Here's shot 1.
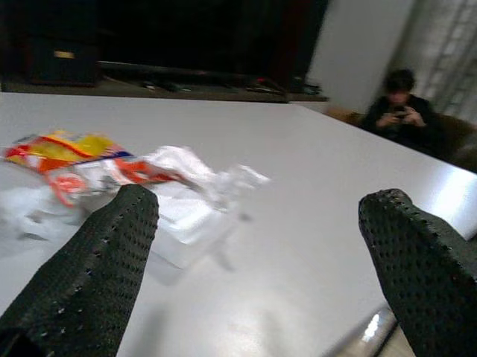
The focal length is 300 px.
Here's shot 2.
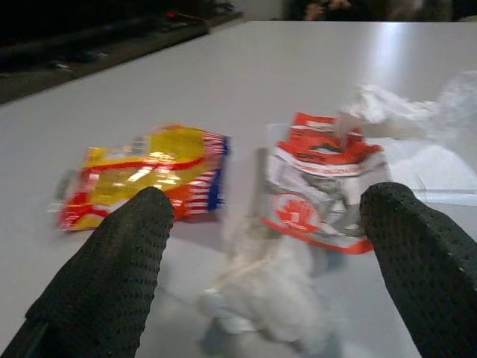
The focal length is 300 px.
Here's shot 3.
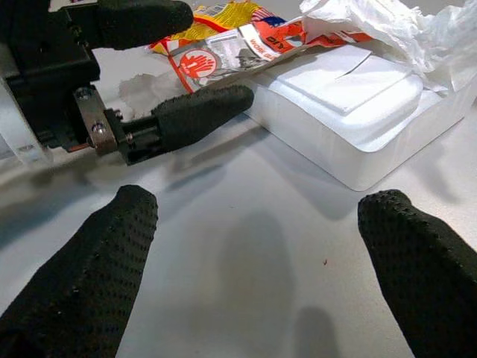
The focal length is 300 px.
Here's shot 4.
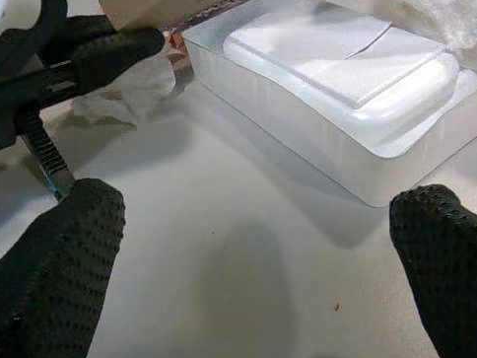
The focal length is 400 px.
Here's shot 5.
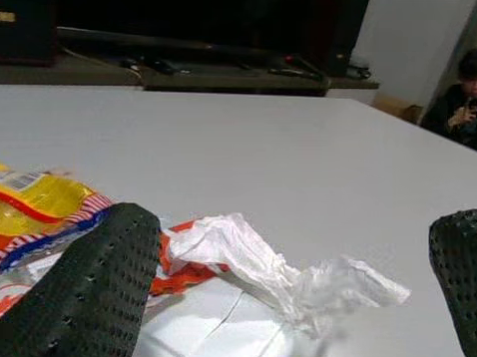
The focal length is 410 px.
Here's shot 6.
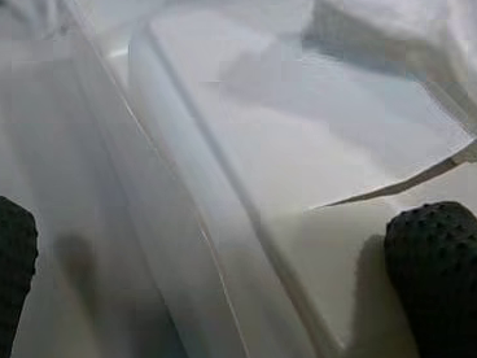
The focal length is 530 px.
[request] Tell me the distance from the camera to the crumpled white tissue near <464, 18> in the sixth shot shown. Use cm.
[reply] 12.8
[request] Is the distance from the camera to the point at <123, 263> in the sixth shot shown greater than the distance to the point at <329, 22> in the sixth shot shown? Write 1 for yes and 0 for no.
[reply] 0
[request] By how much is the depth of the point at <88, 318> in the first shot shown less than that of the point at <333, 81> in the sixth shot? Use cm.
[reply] 7.2
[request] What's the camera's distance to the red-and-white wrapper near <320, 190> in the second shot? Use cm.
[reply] 17.6
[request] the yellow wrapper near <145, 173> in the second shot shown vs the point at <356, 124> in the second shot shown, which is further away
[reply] yellow wrapper near <145, 173> in the second shot shown
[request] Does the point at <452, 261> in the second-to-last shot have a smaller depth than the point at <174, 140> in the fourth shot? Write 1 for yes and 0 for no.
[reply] 1
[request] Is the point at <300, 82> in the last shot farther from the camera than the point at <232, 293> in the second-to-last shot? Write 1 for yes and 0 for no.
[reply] 0
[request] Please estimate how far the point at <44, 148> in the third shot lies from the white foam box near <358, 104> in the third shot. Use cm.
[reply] 15.3
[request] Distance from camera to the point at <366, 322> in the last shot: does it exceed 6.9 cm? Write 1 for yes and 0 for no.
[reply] 1
